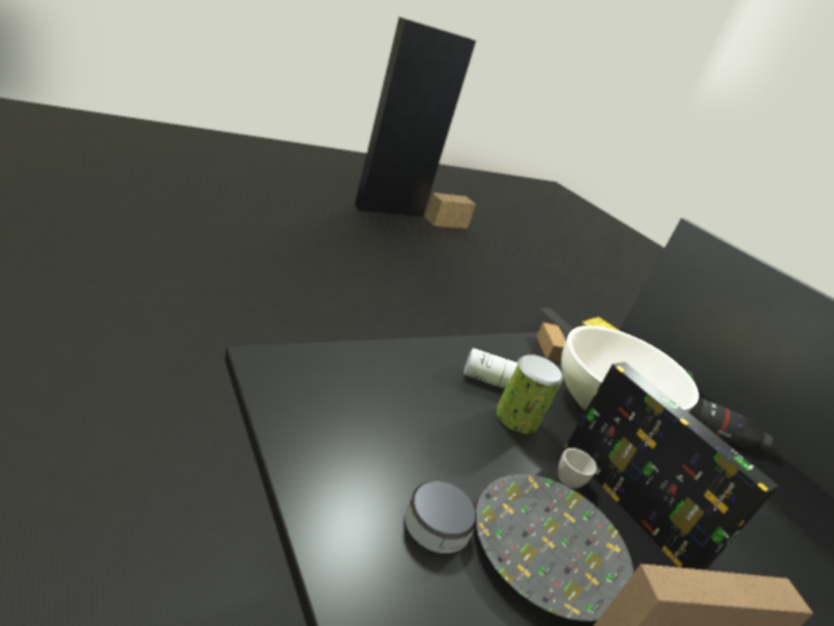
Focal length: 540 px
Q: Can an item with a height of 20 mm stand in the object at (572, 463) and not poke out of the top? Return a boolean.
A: true
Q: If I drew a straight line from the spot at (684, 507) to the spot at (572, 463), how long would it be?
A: approx. 163 mm
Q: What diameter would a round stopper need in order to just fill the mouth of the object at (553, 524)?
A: approx. 206 mm
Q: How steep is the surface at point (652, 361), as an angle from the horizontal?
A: approx. 82°
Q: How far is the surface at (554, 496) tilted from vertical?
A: approx. 68°
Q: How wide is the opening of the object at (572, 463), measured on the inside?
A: approx. 47 mm
